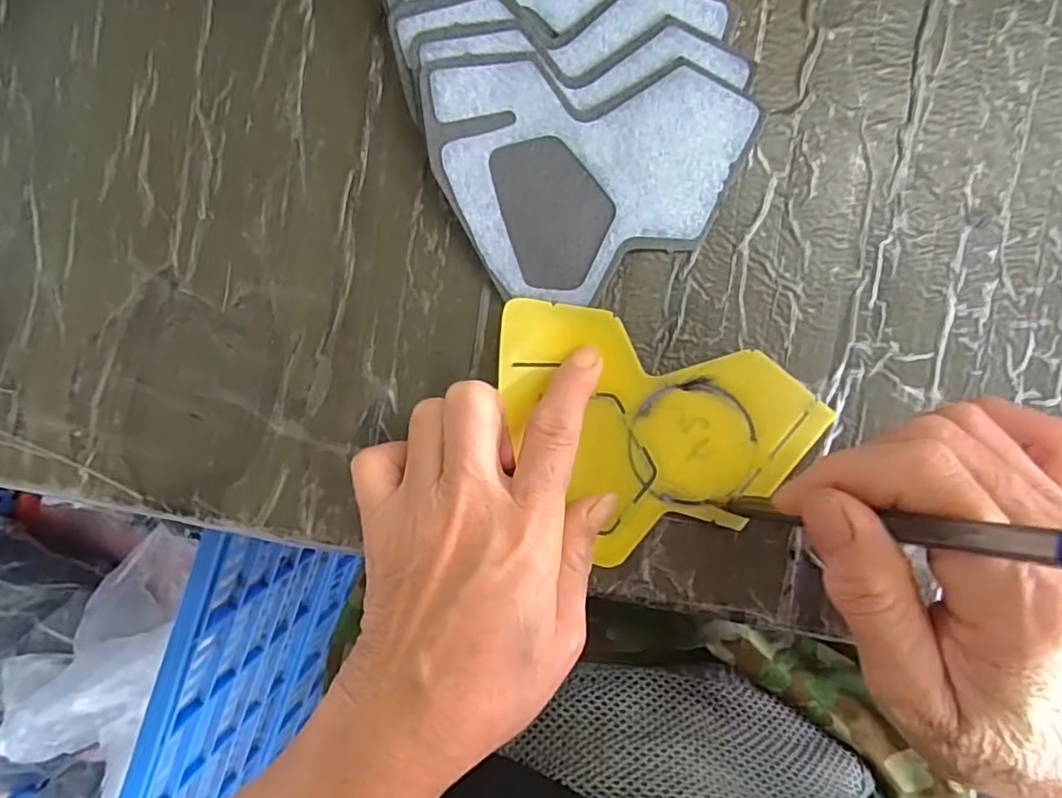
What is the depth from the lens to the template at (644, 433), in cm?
24.0
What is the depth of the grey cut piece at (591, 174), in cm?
23.9
